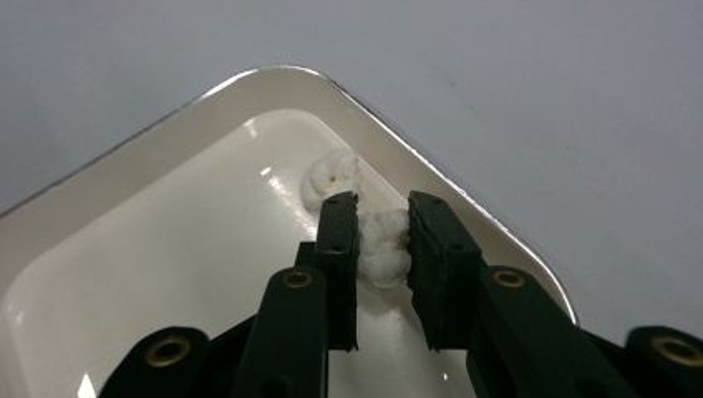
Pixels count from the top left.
camera-to-point (584, 300) distance (cm) ... 11.0
point (128, 335) z-depth (cm) ... 11.4
Distance (point (481, 302), the tray near (274, 78)) (cm) ... 11.8
